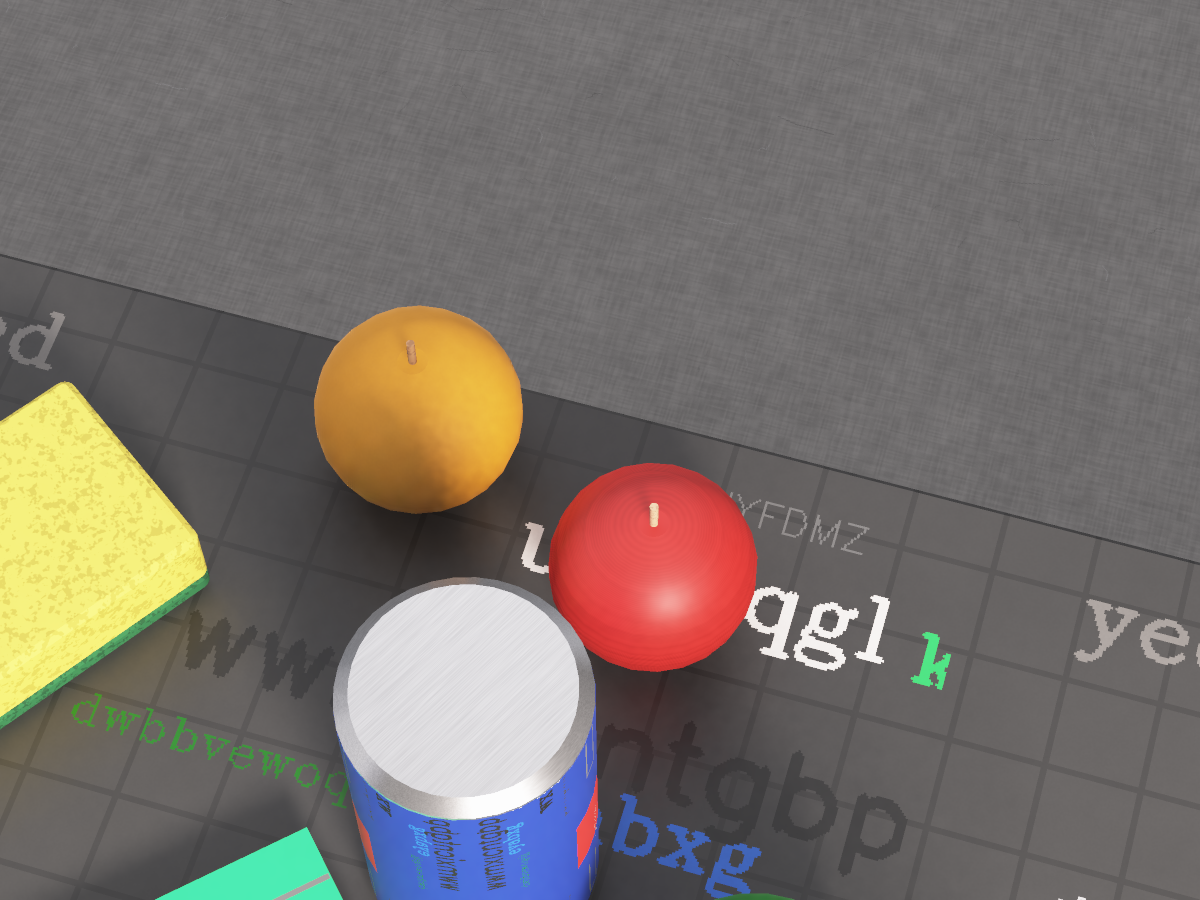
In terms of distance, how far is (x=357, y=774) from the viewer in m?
0.69

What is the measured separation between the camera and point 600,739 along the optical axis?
823 mm

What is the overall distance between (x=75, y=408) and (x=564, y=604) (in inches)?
6.41

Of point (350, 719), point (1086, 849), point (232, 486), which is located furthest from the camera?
point (232, 486)

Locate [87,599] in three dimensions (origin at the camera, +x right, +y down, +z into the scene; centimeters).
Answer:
(-14.9, 4.3, 81.3)

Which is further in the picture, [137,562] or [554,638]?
[137,562]

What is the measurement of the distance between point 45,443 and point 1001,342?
1042mm

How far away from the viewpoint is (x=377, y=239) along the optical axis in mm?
1828

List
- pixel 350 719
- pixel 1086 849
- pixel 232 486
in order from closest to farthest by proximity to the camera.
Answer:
1. pixel 350 719
2. pixel 1086 849
3. pixel 232 486

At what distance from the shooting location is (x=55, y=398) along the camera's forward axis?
2.773 feet

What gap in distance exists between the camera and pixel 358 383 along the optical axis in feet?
2.69

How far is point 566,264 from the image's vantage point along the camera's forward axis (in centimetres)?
181.8

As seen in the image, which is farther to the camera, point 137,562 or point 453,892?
point 137,562

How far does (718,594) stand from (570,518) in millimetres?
49

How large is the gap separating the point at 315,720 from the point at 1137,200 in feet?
3.70

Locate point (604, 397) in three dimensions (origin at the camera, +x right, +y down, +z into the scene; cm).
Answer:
(0.3, -3.3, 177.0)

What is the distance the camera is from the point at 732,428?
1.76 meters

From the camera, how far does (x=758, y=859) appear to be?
805 mm

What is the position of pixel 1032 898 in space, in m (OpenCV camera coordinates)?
(0.124, 0.128, 0.799)

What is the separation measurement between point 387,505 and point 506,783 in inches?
6.55

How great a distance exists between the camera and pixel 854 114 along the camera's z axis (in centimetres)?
187.3

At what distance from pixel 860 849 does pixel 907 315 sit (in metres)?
1.02
